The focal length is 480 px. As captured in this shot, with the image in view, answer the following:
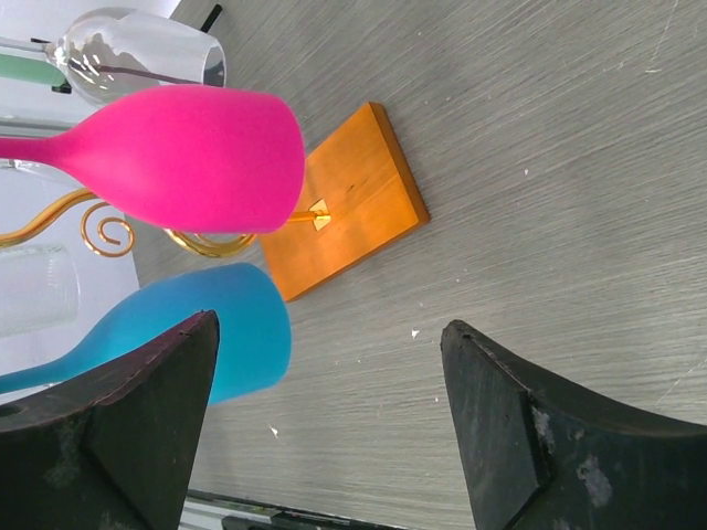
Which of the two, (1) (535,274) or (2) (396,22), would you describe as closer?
(1) (535,274)

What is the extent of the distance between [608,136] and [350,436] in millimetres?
378

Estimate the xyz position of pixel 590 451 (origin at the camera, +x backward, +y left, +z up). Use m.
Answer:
(-0.062, -0.030, -0.024)

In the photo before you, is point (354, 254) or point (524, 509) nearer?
point (524, 509)

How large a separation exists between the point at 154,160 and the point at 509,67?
0.269 m

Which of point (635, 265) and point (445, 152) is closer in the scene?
point (635, 265)

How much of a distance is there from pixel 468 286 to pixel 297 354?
0.247 m

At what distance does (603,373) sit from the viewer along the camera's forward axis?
0.335m

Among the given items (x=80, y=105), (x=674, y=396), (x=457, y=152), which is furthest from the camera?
(x=80, y=105)

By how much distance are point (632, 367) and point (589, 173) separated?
0.435 ft

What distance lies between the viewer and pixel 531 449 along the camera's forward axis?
0.261 ft

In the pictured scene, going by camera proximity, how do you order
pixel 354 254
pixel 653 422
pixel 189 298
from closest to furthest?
1. pixel 653 422
2. pixel 189 298
3. pixel 354 254

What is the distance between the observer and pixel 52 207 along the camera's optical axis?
12.51 inches

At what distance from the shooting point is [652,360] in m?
0.314

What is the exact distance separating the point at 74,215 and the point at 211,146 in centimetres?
81.1

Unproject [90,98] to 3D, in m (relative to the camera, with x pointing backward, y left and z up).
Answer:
(-0.307, 0.174, 0.110)

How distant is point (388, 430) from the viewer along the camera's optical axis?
48.0 centimetres

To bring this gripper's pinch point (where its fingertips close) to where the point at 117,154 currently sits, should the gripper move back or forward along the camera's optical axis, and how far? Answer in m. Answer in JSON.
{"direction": "forward", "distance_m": 0.059}

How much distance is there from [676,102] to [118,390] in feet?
1.102

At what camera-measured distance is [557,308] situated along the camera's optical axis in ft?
1.154

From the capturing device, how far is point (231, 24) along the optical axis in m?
0.582

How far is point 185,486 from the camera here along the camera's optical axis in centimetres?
11.4

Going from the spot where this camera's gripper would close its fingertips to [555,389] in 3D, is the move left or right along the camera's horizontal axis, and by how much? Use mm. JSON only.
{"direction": "right", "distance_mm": 44}

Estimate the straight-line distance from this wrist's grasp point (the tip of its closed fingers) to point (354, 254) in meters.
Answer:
0.310

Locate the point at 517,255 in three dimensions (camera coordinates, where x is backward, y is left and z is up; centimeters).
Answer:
(-36.8, -12.5, 0.7)

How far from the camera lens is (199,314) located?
136 mm

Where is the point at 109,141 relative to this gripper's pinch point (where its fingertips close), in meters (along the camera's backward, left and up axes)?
(-0.059, 0.101, 0.072)
